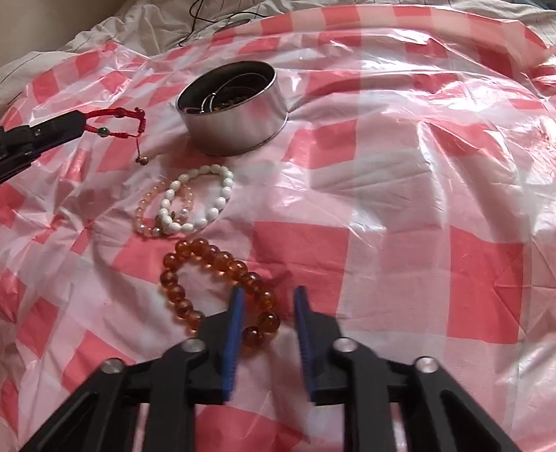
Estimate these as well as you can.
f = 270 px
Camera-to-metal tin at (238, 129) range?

21.1 cm.

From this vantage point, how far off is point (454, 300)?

10.2 cm.

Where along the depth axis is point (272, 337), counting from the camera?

13.0 cm.

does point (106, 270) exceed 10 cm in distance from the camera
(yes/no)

Yes.

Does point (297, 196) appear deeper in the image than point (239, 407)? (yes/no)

Yes.

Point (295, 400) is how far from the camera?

11.0 cm.

